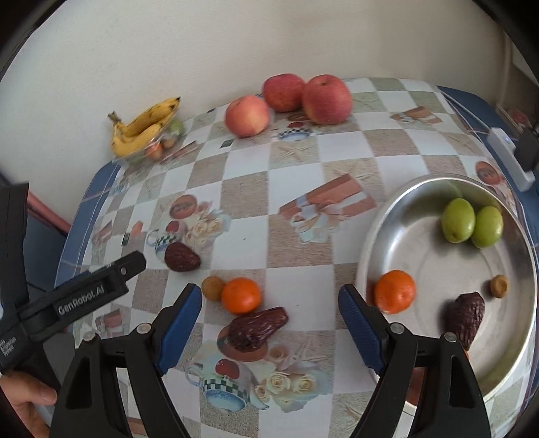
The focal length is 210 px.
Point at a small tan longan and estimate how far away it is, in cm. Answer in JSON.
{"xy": [213, 286], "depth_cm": 19.0}
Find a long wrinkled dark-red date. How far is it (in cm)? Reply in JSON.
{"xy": [257, 328], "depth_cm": 15.3}
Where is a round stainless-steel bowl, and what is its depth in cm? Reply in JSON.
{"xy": [397, 209], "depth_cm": 16.0}
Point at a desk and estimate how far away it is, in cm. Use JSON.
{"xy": [303, 161], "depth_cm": 24.0}
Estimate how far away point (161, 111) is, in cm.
31.0
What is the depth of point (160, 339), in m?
0.065
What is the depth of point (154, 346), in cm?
6.2
